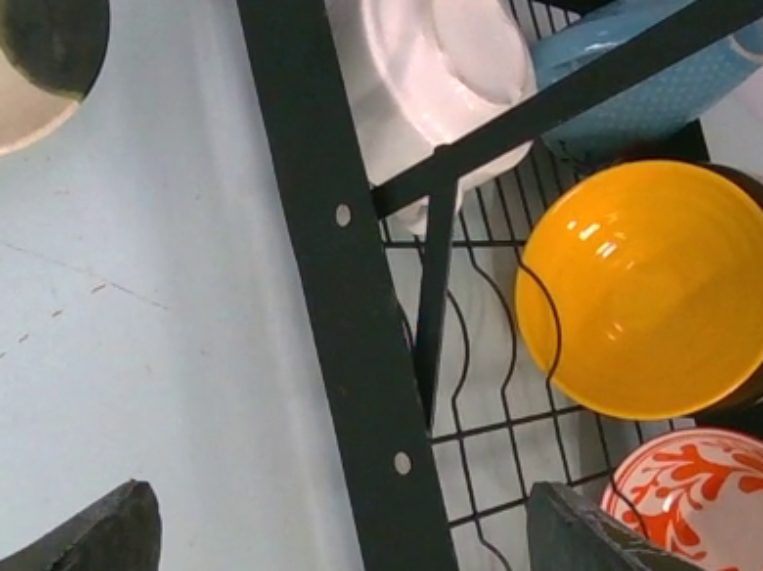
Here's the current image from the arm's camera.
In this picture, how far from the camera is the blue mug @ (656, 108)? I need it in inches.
It's about 16.7 inches away.
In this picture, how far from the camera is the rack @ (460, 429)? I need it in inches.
It's about 15.0 inches away.
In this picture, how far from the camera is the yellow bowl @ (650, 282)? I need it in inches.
It's about 16.6 inches away.
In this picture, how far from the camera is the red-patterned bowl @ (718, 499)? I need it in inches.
It's about 17.5 inches away.
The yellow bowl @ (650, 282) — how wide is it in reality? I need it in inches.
Close to 4.9 inches.
